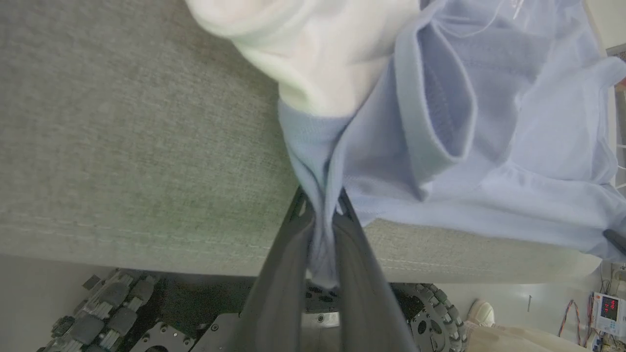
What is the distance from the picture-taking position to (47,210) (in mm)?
82

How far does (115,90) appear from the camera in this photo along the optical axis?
8.1 cm

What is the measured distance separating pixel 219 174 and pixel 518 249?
30.3 centimetres

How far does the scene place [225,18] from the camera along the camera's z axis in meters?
0.07

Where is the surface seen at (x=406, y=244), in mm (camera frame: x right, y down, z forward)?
(67, 54, 168)

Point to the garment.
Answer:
(489, 122)

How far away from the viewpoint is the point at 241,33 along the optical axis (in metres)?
0.07

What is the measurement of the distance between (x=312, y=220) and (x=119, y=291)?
29.0 centimetres

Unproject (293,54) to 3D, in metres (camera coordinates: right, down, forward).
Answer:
(-0.007, -0.039, 0.081)

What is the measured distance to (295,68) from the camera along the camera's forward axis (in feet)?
0.27

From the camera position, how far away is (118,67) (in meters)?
0.08

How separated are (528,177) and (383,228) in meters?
0.14

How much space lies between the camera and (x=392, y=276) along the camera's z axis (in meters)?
0.17

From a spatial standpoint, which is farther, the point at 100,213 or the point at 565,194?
the point at 565,194

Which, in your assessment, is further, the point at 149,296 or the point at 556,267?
the point at 556,267

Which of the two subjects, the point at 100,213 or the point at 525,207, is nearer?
the point at 100,213

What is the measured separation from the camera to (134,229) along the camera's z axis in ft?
0.32

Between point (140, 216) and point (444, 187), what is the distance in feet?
0.50
